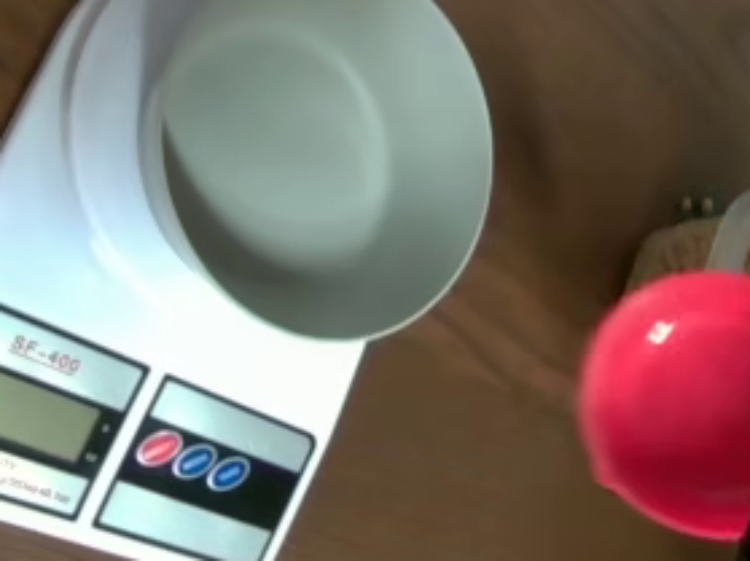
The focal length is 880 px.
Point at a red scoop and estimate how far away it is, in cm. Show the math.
Location: (719, 387)
Edge pixels: (721, 272), (721, 538)
Apparent size = 538 − 272 = 266 px
Real size ≈ 6.5 cm
Distance from the camera = focal length × real size / apparent size = 880 × 6.5 / 266 = 21.5 cm
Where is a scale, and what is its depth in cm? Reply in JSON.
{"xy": [98, 409], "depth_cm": 28.6}
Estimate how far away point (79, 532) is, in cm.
28.7
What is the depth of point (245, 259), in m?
0.294
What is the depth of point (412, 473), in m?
0.383
